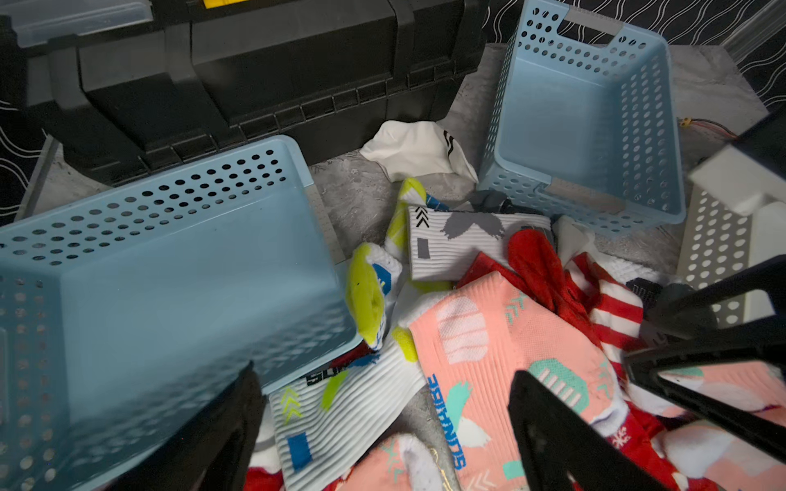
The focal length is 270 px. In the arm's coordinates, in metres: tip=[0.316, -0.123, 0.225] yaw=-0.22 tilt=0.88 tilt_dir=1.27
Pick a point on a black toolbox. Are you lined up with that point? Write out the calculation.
Black toolbox: at (154, 94)
Spot straight below the gripper: (369, 369)
Error right in the image ≈ -0.166 m
Error up in the image ≈ 0.176 m
Image right, in the arm's axes = (cos(yaw), sin(yaw)) = (cos(-0.22), sin(-0.22)) = (0.976, -0.218)
Image up, in the arm's axes = (-sin(yaw), cos(yaw)) = (0.218, 0.976)
Move = error right · image right + error up · image up = -0.166 · (0.976, -0.218) + 0.176 · (0.218, 0.976) = (-0.124, 0.208) m
Goal = tip + move = (0.316, -0.123) + (-0.124, 0.208) = (0.192, 0.085) m
Distance to move = √((-0.124)² + 0.208²) = 0.242 m
Lined up (within 0.02 m)? 0.242 ≥ 0.02, so no
